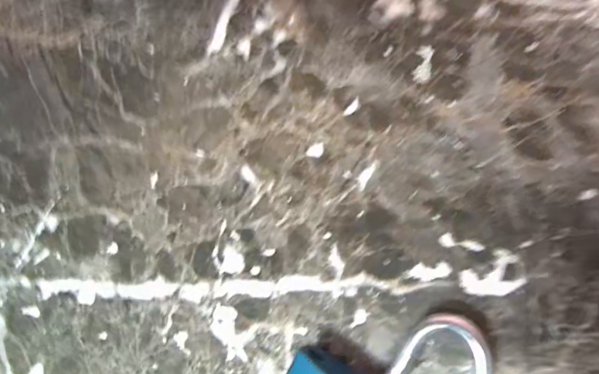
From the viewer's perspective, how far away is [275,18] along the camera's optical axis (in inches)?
8.51

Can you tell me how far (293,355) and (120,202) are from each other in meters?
0.096

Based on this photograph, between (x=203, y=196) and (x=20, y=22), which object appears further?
(x=20, y=22)

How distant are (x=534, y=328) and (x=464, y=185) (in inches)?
1.97

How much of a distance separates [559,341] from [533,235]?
3.2 centimetres

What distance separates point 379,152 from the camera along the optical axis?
0.621ft

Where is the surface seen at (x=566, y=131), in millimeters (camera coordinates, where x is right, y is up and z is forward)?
(89, 17, 158)

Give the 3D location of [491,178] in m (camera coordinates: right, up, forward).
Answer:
(0.066, 0.002, 0.168)

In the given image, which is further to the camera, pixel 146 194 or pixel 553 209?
pixel 146 194

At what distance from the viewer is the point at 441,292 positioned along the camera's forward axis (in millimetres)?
174

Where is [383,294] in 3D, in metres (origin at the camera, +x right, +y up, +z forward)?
(0.031, -0.035, 0.183)

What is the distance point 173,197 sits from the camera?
23.0cm

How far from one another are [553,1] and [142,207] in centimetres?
17.7

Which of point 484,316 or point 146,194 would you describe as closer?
point 484,316

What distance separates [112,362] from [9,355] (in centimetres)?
5.1

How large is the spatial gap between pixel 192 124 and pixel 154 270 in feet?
0.184

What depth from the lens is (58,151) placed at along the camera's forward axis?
261 mm

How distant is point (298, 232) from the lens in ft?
0.662

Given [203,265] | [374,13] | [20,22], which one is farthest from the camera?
[20,22]

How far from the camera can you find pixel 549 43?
163 millimetres

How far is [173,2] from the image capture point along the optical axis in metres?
0.241

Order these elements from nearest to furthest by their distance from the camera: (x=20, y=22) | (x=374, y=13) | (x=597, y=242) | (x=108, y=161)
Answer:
1. (x=597, y=242)
2. (x=374, y=13)
3. (x=108, y=161)
4. (x=20, y=22)

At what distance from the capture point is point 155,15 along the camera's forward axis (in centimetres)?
24.5
